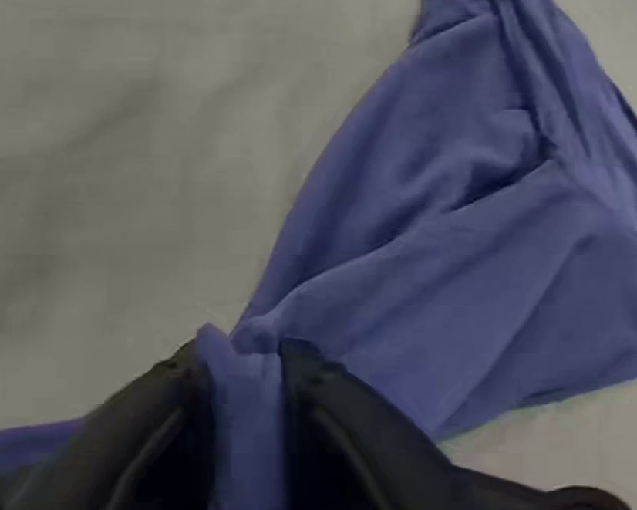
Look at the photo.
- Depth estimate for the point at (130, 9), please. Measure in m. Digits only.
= 0.156
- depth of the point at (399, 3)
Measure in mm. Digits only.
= 235
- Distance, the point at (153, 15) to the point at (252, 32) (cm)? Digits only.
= 4.7
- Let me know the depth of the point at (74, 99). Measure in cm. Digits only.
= 13.7
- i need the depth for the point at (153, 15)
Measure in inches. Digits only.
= 6.3
